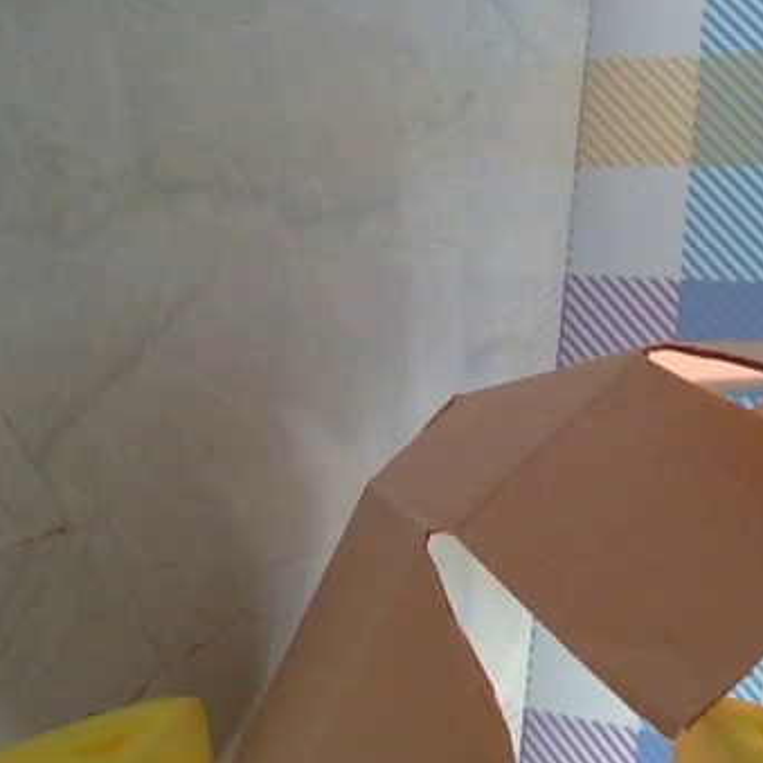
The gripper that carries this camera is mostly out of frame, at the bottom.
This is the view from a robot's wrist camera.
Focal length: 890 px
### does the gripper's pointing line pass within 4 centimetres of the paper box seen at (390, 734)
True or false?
true

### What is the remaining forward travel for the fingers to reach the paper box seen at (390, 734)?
Still 0.8 inches.

